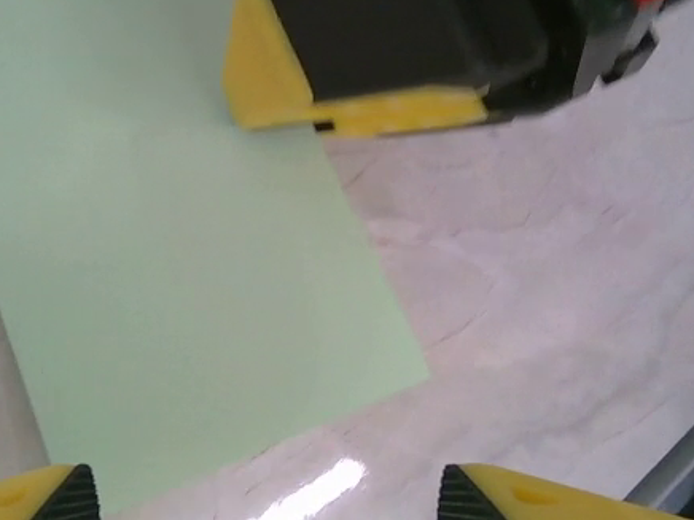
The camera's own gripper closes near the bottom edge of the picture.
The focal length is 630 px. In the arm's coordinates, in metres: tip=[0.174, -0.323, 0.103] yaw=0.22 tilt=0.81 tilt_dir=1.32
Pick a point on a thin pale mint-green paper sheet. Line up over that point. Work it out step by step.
Thin pale mint-green paper sheet: pixel (194, 298)
Going straight down, the gripper lands at: (126, 464)
Error right in the image ≈ 0.019 m
Error up in the image ≈ 0.046 m
Image right, in the arm's axes = (cos(yaw), sin(yaw)) = (cos(0.22), sin(0.22)) = (0.976, 0.218)
Image up, in the arm's axes = (-sin(yaw), cos(yaw)) = (-0.218, 0.976)
Move = error right × image right + error up × image up = 0.019 × (0.976, 0.218) + 0.046 × (-0.218, 0.976) = (0.009, 0.049) m
Goal = tip + move = (0.174, -0.323) + (0.009, 0.049) = (0.183, -0.274) m
Distance to move = √(0.009² + 0.049²) = 0.050 m
Lined up to begin with (within 0.02 m)? 0.050 ≥ 0.02, so no
